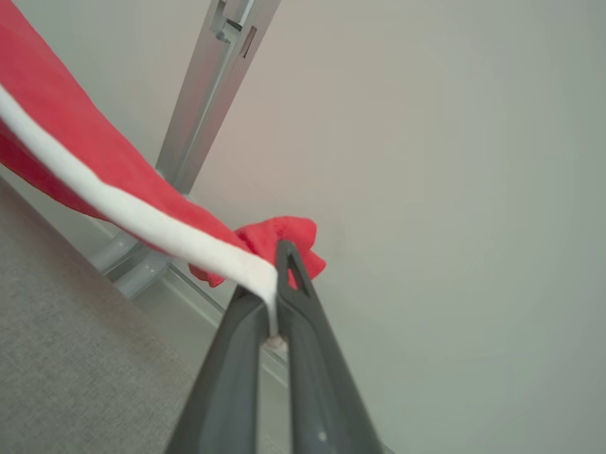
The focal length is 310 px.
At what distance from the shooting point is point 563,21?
28.0 cm

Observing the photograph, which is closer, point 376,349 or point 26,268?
point 26,268

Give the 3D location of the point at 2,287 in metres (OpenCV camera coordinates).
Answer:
(-0.177, 0.036, 0.160)

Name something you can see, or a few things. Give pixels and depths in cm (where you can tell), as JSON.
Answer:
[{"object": "garment", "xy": [67, 158]}, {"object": "post", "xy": [212, 95], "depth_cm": 40.2}]

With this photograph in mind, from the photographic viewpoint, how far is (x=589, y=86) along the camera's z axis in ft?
0.965

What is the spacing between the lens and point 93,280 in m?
0.213

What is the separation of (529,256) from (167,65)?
0.502 meters

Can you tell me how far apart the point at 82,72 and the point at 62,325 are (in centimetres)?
46.4

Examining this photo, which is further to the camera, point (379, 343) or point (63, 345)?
point (379, 343)

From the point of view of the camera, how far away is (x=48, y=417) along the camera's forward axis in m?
0.137

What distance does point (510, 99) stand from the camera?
0.315 metres

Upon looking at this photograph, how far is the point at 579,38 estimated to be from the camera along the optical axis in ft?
0.924

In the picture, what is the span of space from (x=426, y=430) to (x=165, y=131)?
2.117 feet

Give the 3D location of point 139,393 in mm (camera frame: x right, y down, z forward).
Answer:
(-97, 100, 174)

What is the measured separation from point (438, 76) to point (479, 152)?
8.8cm

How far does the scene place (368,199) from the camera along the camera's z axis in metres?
0.400

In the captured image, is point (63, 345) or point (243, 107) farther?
point (243, 107)

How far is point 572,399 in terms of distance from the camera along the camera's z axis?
0.436 metres
